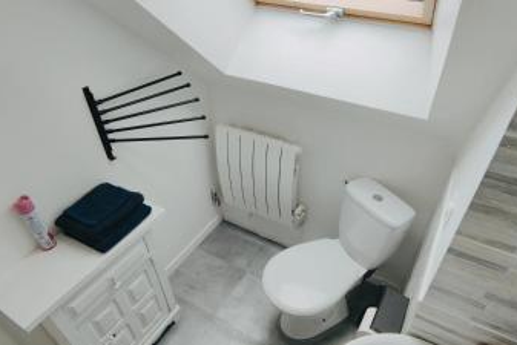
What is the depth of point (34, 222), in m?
1.230
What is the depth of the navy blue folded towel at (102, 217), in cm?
135.0
